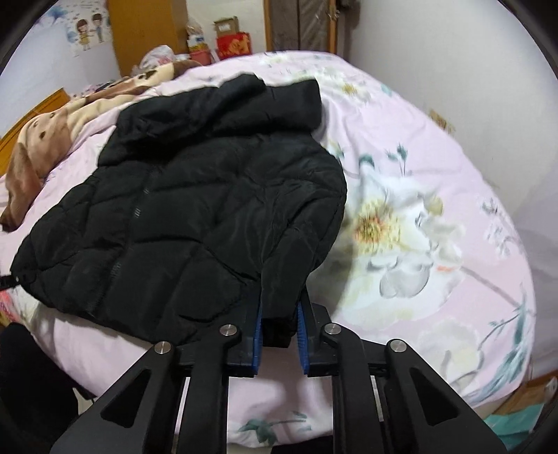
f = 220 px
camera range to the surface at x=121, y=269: 17.8cm
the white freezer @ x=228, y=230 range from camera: not found
